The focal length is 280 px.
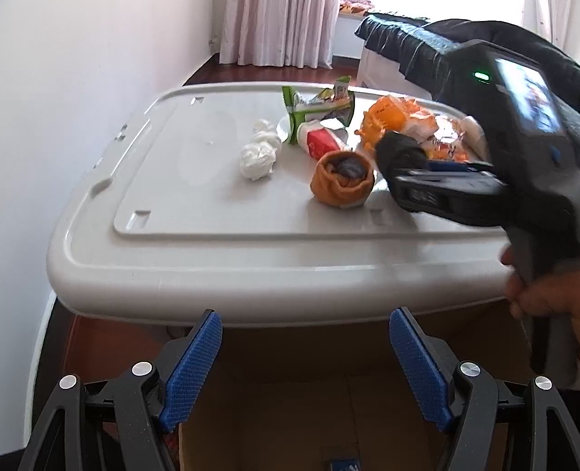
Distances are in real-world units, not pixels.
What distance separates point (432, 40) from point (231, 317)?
0.899 metres

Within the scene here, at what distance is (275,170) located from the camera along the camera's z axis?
0.291 metres

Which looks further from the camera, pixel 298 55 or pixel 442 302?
pixel 298 55

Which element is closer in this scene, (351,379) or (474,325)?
(474,325)

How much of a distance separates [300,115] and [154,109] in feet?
0.842

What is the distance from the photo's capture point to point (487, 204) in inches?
4.39

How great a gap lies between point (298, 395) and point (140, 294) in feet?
1.176

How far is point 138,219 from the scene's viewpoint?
232 millimetres

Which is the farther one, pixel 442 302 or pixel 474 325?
pixel 474 325

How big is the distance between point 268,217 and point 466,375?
202 millimetres

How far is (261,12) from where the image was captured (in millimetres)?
1395

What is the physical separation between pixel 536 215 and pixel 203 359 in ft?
0.497

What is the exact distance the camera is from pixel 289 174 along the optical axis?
289 millimetres

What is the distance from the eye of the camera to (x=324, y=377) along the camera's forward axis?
433 mm

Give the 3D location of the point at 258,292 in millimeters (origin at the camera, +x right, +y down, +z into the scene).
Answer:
(-22, 38, 186)

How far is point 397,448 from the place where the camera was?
35.5 cm

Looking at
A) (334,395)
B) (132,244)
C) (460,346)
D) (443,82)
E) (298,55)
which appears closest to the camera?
(132,244)

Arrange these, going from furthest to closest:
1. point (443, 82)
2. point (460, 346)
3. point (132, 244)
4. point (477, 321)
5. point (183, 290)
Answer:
point (443, 82)
point (460, 346)
point (477, 321)
point (132, 244)
point (183, 290)

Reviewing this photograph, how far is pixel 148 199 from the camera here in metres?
0.250

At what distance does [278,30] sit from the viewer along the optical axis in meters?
1.515

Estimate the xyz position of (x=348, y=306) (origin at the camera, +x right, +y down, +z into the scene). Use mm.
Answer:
(41, 50, 190)

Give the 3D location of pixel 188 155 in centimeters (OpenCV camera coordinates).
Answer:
(-11.9, -9.3, 30.4)

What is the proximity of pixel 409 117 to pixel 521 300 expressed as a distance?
28.1cm
